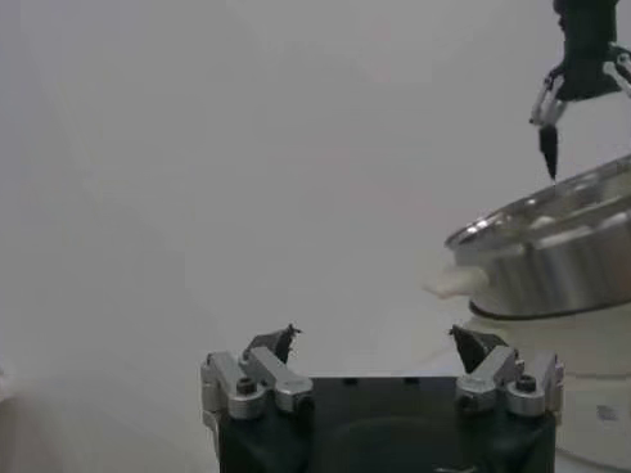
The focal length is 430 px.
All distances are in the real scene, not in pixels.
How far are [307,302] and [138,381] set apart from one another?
27.9 centimetres

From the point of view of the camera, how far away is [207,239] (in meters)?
0.671

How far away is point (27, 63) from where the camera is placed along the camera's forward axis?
2.130ft

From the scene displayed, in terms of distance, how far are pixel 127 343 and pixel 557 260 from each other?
0.599 meters

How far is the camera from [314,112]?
27.49 inches

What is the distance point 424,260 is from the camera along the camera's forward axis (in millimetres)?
707

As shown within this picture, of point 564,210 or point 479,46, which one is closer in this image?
point 564,210

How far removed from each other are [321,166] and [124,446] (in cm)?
52.3

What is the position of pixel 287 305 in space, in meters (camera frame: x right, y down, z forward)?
(-0.043, 0.109, 0.680)

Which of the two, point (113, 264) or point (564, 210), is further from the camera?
point (113, 264)

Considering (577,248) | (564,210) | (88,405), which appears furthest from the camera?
(88,405)

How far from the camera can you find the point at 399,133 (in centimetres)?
71.4

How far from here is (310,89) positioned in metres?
0.700

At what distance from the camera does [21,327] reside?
2.107 feet

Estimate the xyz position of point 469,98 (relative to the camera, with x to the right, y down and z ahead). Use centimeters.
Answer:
(27.4, -24.4, 73.3)

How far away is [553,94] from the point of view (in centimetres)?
39.8

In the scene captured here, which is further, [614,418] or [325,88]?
[325,88]

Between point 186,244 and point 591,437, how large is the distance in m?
0.564

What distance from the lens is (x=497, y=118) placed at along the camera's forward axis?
2.429ft

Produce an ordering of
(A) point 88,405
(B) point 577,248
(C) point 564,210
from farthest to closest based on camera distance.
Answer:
(A) point 88,405 → (C) point 564,210 → (B) point 577,248

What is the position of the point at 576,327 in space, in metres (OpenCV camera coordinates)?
(0.189, 0.066, 0.290)

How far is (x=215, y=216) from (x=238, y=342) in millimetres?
199

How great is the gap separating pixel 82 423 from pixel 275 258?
0.370 meters
